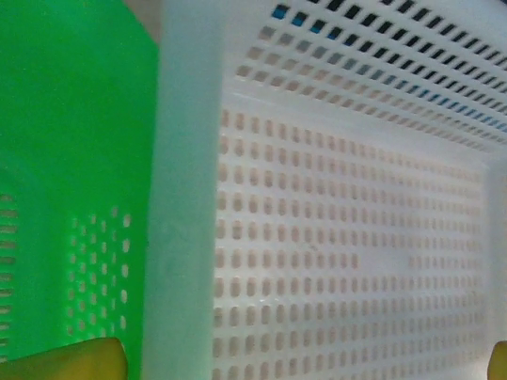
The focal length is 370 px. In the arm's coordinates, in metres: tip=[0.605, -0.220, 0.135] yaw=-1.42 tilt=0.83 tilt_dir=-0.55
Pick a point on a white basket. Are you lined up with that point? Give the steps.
White basket: at (410, 188)
Spot straight below the gripper: (179, 315)
Error right in the image ≈ 0.174 m
Error up in the image ≈ 0.087 m
Image right, in the arm's axes = (cos(yaw), sin(yaw)) = (cos(-1.42), sin(-1.42)) = (0.150, -0.989)
Image up, in the arm's axes = (-sin(yaw), cos(yaw)) = (0.989, 0.150)
Move = error right * image right + error up * image up = 0.174 * (0.150, -0.989) + 0.087 * (0.989, 0.150) = (0.112, -0.159) m
New position = tip + move = (0.605, -0.220) + (0.112, -0.159) = (0.717, -0.379) m
Length of the move = sqrt(0.112^2 + (-0.159)^2) = 0.194 m
Lined up (within 0.02 m)? 0.194 >= 0.02, so no
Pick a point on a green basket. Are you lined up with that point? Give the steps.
Green basket: at (97, 225)
Spot straight below the gripper: (179, 315)
Error right in the image ≈ -0.040 m
Error up in the image ≈ 0.043 m
Image right, in the arm's axes = (cos(yaw), sin(yaw)) = (cos(-1.42), sin(-1.42)) = (0.150, -0.989)
Image up, in the arm's axes = (-sin(yaw), cos(yaw)) = (0.989, 0.150)
Move = error right * image right + error up * image up = -0.040 * (0.150, -0.989) + 0.043 * (0.989, 0.150) = (0.037, 0.046) m
New position = tip + move = (0.605, -0.220) + (0.037, 0.046) = (0.642, -0.174) m
Length of the move = sqrt(0.037^2 + 0.046^2) = 0.059 m
Lined up (within 0.02 m)? 0.059 >= 0.02, so no
